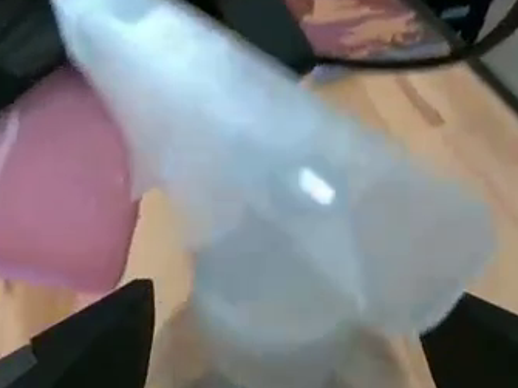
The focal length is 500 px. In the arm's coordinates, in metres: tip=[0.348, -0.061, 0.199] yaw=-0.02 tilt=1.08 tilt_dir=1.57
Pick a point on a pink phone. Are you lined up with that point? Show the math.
Pink phone: pixel (14, 209)
Where the gripper would land, going straight down: below the picture
Gap right in the picture ≈ -0.083 m
Gap up in the picture ≈ 0.047 m
Picture right, in the arm's axes = (cos(yaw), sin(yaw)) = (cos(-0.02), sin(-0.02)) = (1.000, -0.020)
Picture up, in the arm's axes = (-sin(yaw), cos(yaw)) = (0.020, 1.000)
Move = gap right × picture right + gap up × picture up = -0.083 × (1.000, -0.020) + 0.047 × (0.020, 1.000) = (-0.082, 0.049) m
New position = tip + move = (0.348, -0.061) + (-0.082, 0.049) = (0.266, -0.012) m
Length of the move = √((-0.082)² + 0.049²) = 0.096 m
Lined up (within 0.02 m)? 0.096 ≥ 0.02, so no
